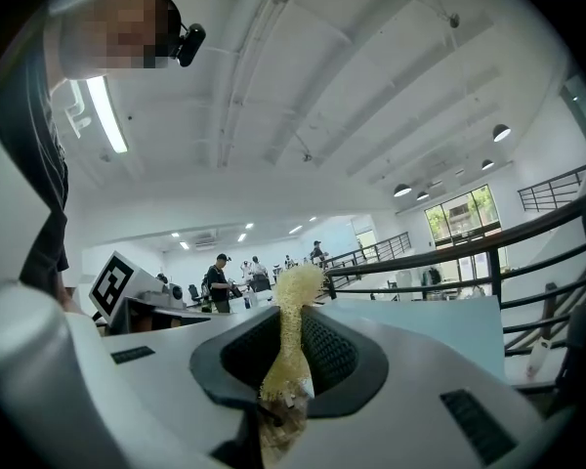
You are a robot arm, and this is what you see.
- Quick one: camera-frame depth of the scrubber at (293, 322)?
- ~9.8 cm.
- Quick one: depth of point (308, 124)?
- ~270.1 cm.
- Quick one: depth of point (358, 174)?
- ~478.8 cm.
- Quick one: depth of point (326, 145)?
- ~344.9 cm.
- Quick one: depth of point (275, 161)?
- ~341.7 cm.
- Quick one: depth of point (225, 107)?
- ~160.4 cm.
